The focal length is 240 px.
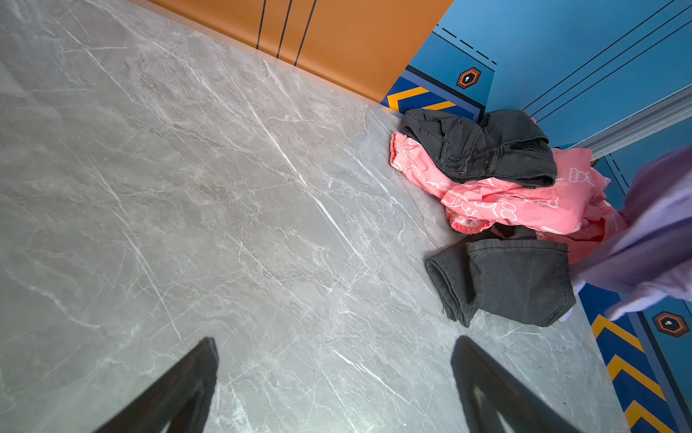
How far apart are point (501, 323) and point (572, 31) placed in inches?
19.86

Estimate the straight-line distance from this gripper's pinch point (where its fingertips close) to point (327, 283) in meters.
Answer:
0.232

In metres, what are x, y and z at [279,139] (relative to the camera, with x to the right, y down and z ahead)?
(-0.090, -0.104, 0.374)

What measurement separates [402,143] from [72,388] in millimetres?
511

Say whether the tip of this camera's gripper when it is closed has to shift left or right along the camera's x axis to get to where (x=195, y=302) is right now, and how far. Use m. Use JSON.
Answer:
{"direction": "left", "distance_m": 0.147}

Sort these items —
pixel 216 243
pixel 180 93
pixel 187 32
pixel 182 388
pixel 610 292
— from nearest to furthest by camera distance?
pixel 182 388 → pixel 216 243 → pixel 180 93 → pixel 187 32 → pixel 610 292

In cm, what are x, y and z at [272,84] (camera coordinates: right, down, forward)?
(-11.0, -20.1, 40.9)

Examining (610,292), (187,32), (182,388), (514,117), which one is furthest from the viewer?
(610,292)

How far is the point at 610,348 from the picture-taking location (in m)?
0.582

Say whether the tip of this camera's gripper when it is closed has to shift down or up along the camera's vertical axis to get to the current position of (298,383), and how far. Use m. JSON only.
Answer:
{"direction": "down", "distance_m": 0.124}

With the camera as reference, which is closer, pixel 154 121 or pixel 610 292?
pixel 154 121

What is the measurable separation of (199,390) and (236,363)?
0.200 metres

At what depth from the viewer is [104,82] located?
0.962 feet

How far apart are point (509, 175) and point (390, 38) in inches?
12.99

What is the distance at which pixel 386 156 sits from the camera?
47.0 cm

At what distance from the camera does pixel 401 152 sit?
1.516ft

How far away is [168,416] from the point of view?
0.065m

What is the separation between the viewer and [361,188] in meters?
0.410

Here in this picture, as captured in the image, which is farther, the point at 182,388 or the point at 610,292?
the point at 610,292

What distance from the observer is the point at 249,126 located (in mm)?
360

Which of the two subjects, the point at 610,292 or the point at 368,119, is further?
the point at 610,292

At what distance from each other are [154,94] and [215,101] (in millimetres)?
71

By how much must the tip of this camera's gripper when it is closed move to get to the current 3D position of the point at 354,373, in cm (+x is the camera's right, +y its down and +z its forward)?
(2.0, 13.2, 20.2)

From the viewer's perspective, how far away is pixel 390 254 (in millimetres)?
386

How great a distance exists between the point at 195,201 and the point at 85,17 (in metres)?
0.274

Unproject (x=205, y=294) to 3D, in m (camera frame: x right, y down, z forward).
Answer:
(-0.142, 0.081, 0.259)

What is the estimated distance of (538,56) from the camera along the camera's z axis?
470 mm
